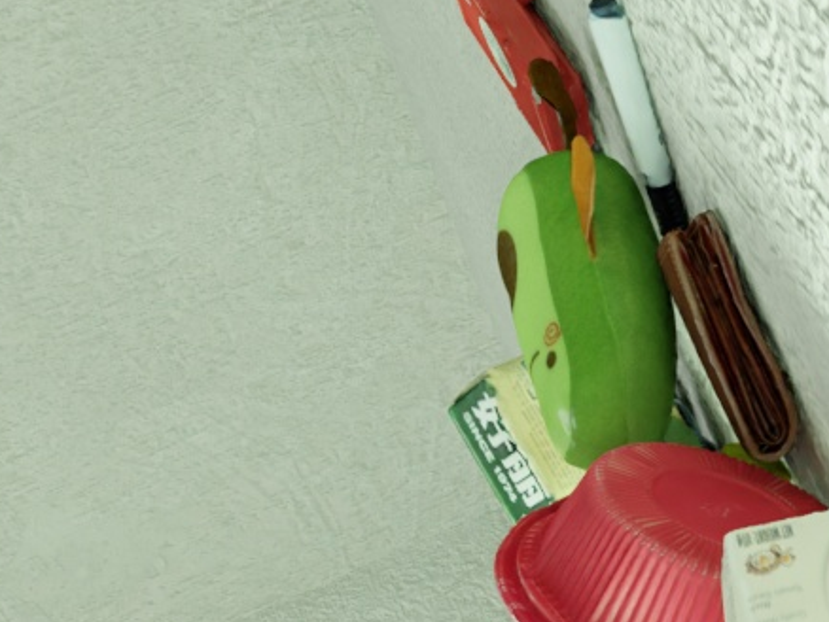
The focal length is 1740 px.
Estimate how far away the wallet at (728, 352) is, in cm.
84.9
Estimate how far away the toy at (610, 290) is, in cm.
94.1
